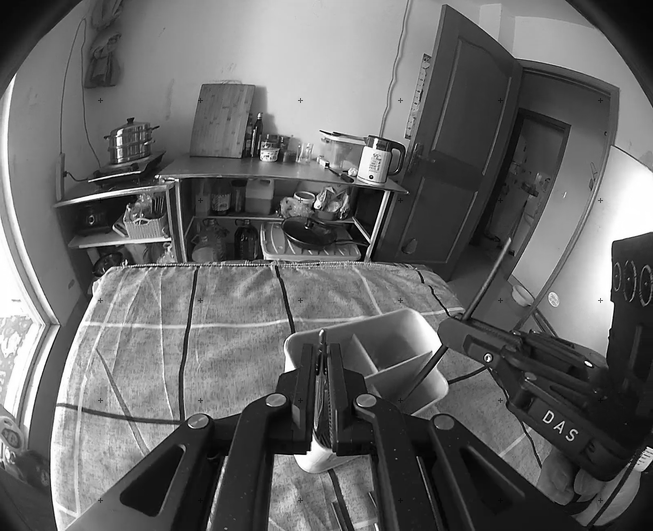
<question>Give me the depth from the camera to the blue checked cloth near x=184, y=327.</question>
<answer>Approx. 0.342 m.</answer>
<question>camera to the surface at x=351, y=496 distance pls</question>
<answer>Approx. 0.204 m.</answer>
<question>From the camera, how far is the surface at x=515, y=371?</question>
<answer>Approx. 0.089 m.</answer>
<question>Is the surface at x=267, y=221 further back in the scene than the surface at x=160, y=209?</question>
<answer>Yes.</answer>
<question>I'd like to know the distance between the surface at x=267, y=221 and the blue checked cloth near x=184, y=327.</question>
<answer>Approx. 1.186 m.</answer>
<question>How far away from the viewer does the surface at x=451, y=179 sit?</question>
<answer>Approx. 1.316 m.</answer>
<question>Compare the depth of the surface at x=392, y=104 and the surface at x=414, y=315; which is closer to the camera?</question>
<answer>The surface at x=414, y=315.</answer>
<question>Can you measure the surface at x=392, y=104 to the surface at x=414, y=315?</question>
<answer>Approx. 1.605 m.</answer>
